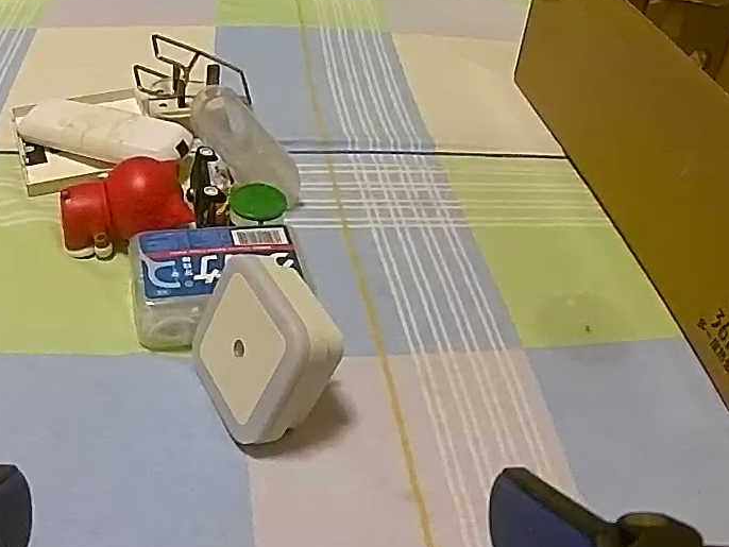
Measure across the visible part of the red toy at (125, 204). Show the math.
True span ≈ 6.5 cm
Endpoints: (62, 229), (179, 184)
Span in the image = √((179 − 62)² + (229 − 184)²) = 125 px
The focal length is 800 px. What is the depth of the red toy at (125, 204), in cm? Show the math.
Distance from the camera = focal length × true span / span in the image = 800 × 6.5 / 125 = 41.6 cm
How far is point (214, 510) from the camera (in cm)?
31.1
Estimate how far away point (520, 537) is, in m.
0.125
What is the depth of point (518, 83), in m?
0.587
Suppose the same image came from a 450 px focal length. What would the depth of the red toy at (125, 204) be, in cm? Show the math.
Distance from the camera = focal length × true span / span in the image = 450 × 6.5 / 125 = 23.4 cm
